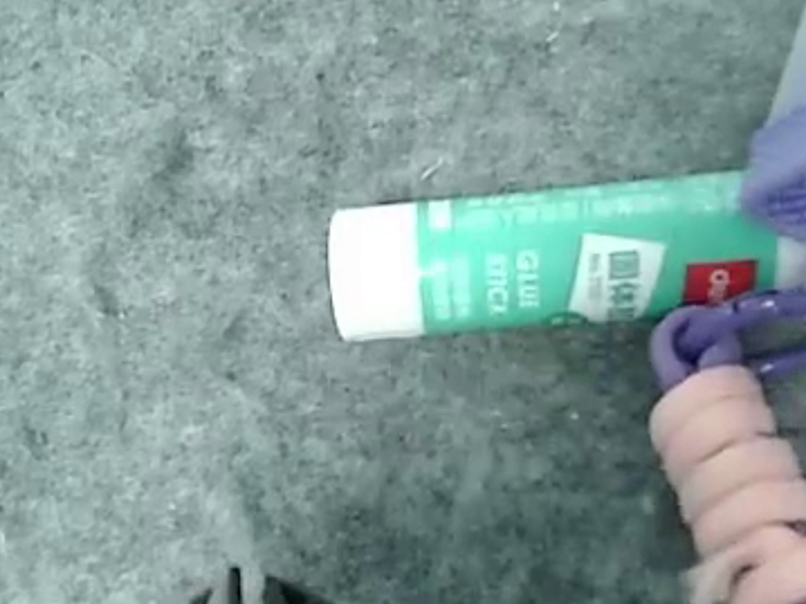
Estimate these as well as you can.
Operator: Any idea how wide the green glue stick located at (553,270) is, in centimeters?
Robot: 1.9
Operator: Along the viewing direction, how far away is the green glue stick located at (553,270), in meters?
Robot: 0.137
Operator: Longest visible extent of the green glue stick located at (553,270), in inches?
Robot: 2.3
